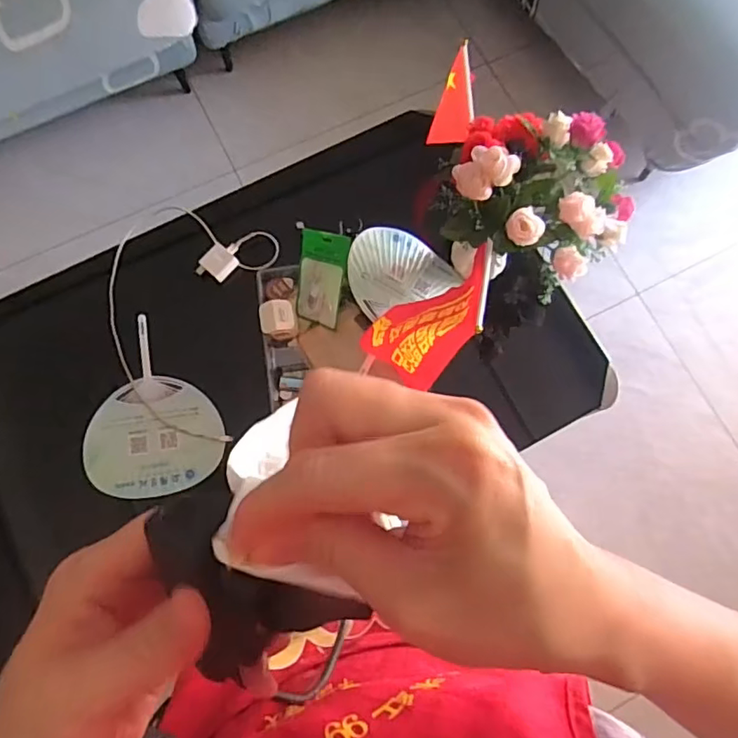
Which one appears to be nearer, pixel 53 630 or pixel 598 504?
pixel 53 630

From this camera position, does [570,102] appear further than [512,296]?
Yes

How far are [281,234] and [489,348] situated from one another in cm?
52.9

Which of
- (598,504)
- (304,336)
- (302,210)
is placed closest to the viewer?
(304,336)

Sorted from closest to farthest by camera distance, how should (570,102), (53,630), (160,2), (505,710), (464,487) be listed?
1. (464,487)
2. (53,630)
3. (505,710)
4. (160,2)
5. (570,102)

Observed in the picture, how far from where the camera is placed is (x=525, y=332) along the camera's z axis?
4.038 ft

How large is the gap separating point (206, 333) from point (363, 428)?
0.89m

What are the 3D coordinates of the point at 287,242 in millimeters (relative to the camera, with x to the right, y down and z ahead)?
(-155, -240, 1056)

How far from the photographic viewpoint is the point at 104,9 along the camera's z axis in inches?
47.83

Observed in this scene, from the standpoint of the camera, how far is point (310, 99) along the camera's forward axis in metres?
1.57

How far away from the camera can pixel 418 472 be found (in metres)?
0.16

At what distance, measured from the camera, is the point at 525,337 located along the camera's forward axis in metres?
1.23

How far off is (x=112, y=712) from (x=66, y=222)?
5.202ft

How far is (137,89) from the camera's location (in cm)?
144.8

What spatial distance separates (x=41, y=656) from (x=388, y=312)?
2.512 ft

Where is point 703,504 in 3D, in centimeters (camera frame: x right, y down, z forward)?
(80.6, 32.7, 134.6)

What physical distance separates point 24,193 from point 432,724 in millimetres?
1612

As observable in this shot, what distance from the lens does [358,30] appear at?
1.55 meters

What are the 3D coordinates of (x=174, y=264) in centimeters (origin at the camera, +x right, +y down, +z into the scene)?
(-35.0, -18.8, 100.5)

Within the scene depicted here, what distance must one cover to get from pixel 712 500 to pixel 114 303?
1.40 m

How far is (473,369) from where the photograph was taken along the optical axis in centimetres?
124.7

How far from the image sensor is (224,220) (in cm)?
104.6

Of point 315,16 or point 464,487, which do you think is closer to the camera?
point 464,487
